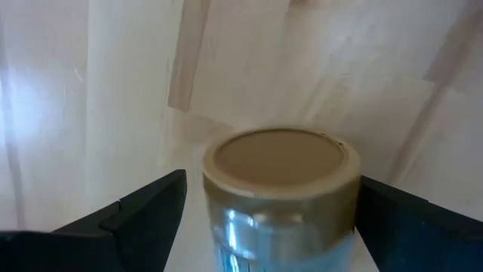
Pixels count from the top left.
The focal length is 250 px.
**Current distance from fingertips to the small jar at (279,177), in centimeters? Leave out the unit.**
2.7

